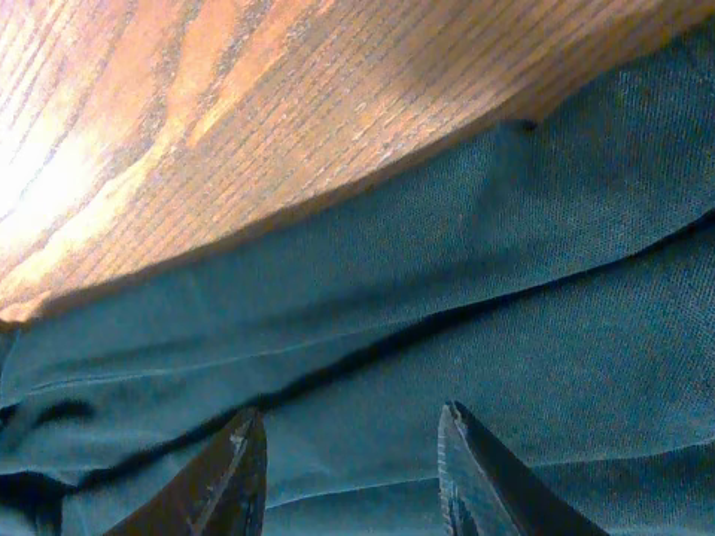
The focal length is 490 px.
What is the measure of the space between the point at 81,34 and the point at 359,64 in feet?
0.436

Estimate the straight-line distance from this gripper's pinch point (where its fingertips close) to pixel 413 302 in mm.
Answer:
94

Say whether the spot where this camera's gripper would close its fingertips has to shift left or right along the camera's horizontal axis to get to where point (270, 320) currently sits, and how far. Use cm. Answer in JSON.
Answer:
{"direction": "left", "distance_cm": 3.6}

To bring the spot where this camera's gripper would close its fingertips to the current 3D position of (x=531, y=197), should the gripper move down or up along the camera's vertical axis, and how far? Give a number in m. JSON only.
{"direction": "up", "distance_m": 0.057}

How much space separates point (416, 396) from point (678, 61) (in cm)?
14.2

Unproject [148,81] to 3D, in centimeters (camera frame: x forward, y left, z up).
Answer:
(20.2, 8.9, 7.9)

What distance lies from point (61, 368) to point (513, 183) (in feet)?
0.810

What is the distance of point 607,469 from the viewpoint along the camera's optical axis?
180mm

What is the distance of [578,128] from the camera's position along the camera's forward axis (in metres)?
0.146

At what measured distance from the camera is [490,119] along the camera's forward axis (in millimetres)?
158

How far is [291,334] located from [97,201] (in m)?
0.119

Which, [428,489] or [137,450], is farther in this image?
[137,450]

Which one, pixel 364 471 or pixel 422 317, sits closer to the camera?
pixel 422 317

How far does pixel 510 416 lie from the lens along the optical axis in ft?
0.605

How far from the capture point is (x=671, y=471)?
170mm

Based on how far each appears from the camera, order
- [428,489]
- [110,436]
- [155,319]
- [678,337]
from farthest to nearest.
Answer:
1. [110,436]
2. [155,319]
3. [428,489]
4. [678,337]

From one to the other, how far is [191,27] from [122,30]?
3.6 cm

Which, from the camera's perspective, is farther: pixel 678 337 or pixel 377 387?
pixel 377 387

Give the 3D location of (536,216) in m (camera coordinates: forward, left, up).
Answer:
(0.157, -0.058, 0.017)

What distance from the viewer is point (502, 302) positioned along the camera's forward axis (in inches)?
6.92

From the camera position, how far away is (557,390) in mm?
176

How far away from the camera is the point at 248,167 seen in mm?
197

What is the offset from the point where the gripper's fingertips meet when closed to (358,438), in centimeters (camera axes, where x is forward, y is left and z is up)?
(12.1, -0.2, -4.2)

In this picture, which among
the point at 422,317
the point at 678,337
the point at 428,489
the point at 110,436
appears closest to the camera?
the point at 678,337

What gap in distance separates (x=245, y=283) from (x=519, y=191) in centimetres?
12.0

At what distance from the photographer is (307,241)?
0.196m

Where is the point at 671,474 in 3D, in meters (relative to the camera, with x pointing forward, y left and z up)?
(0.170, -0.110, -0.072)
